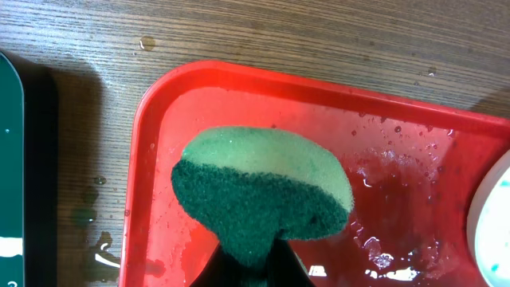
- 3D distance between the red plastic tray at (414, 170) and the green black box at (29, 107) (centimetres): 26
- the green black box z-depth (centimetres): 13
